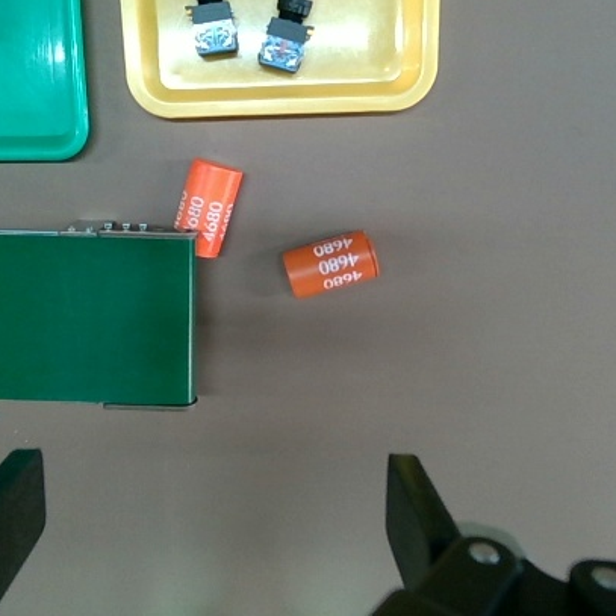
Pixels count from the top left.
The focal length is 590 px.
I need the width of the orange cylinder at pixel (341, 261).
Answer:
0.045 m.
How long is the orange cylinder at pixel (341, 261)?
Answer:
0.080 m.
